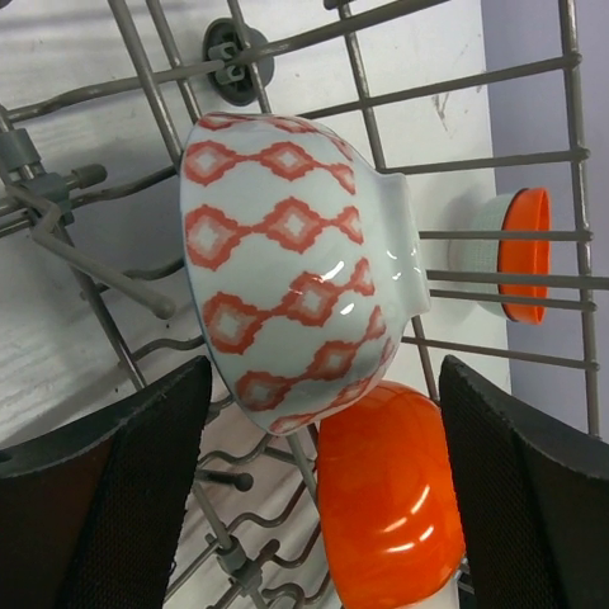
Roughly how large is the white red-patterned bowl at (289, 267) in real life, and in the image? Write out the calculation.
True size ~ 9.5 cm
Edges: (273, 116), (336, 411)
Size in the image = sqrt((336 - 273)**2 + (411 - 116)**2) = 302 px
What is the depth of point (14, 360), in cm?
18.0
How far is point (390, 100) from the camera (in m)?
0.194
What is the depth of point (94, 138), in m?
0.194
